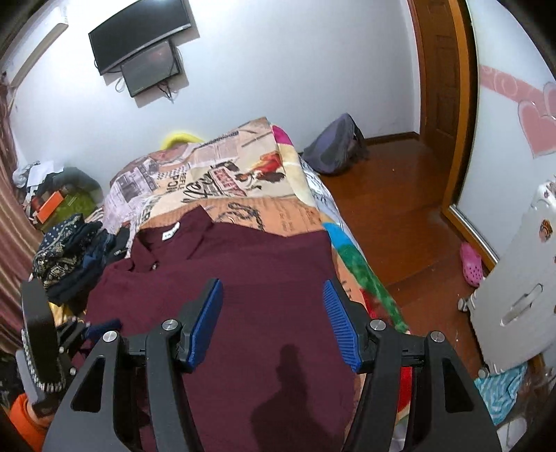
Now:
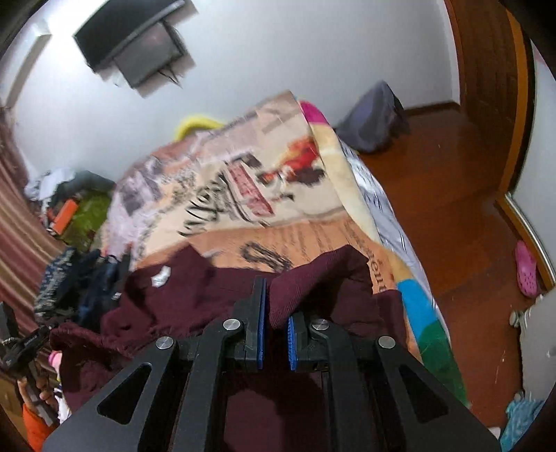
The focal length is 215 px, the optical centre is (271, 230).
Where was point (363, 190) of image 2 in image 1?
[313, 191]
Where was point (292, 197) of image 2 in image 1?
[260, 187]
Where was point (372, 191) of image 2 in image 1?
[320, 192]
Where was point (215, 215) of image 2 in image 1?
[205, 196]
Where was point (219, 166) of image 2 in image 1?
[206, 169]
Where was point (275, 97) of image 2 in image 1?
[253, 121]
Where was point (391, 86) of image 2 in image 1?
[354, 118]
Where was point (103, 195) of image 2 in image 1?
[85, 195]
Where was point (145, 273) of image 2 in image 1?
[154, 230]
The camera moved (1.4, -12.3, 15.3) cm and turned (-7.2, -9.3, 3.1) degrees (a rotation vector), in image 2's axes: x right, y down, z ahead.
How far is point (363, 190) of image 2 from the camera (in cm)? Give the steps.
In image 1: (313, 191)
Lens distortion: too large to triangulate
Estimated depth ≈ 47.7 cm
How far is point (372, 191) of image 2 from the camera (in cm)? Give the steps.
In image 1: (320, 192)
Lens distortion: too large to triangulate
Estimated depth ≈ 48.1 cm
